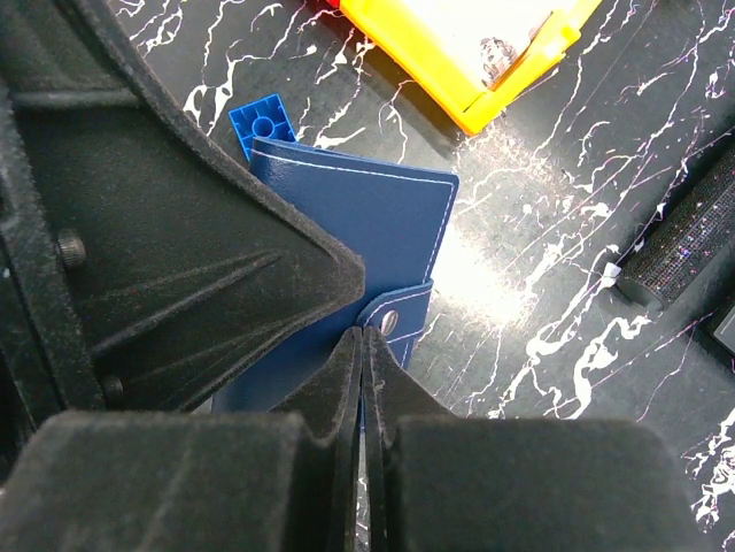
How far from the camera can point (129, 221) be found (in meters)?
0.08

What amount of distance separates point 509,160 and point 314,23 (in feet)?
0.55

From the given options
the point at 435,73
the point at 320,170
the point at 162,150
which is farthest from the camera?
the point at 435,73

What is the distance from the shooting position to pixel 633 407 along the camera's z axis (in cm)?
33.5

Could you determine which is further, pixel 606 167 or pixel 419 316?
pixel 606 167

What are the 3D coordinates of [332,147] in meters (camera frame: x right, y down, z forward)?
(-0.025, -0.093, 0.314)

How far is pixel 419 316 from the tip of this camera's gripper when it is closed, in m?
0.03

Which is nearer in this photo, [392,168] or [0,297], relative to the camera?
[0,297]

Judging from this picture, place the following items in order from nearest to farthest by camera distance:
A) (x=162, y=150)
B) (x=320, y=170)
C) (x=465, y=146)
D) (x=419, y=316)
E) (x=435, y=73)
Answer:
1. (x=162, y=150)
2. (x=320, y=170)
3. (x=419, y=316)
4. (x=435, y=73)
5. (x=465, y=146)

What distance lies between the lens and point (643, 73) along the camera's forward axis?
32.9 cm

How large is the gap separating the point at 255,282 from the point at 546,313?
272mm

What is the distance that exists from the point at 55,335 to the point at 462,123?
10.62 inches

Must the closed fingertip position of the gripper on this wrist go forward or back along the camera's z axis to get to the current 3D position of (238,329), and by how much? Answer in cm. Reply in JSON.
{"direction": "back", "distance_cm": 4.0}

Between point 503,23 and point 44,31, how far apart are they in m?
0.31

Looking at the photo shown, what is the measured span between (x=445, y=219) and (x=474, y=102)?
0.16 m

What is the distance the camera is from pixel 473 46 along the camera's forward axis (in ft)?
0.99

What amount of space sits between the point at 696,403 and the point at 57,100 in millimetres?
420

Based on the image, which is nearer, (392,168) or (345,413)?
(345,413)

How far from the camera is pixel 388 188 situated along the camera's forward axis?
0.439 ft

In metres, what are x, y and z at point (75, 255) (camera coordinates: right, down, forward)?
(-0.047, -0.004, 0.071)

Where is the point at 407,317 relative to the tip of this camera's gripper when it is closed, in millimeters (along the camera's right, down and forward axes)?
(15, -7, 11)

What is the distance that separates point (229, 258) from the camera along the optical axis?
10.0 cm

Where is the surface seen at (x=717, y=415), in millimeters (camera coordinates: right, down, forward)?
(267, 103, 340)

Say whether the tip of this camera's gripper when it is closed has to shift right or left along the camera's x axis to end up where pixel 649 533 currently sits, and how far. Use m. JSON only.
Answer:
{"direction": "right", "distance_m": 0.020}

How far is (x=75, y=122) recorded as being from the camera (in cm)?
7.1

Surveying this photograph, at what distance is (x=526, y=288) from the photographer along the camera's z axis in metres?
0.33

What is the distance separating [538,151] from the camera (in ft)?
1.06
